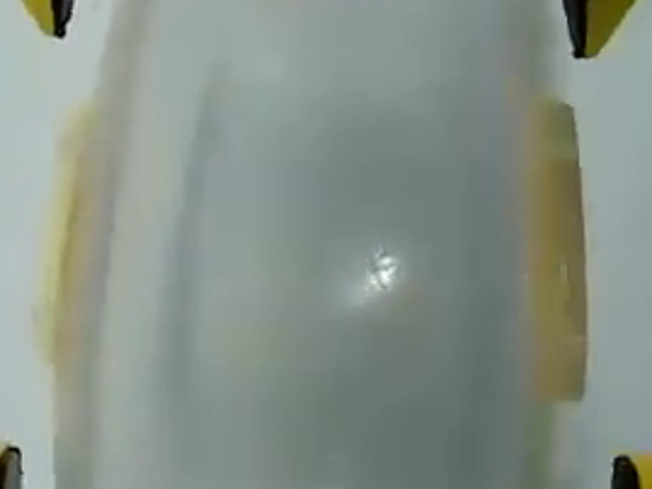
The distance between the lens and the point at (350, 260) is 7 inches.
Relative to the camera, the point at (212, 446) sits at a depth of 7 inches.
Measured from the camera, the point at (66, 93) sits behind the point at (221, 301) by 1 inch.
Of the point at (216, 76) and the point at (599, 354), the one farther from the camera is the point at (216, 76).
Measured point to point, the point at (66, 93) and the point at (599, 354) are 10 inches apart.
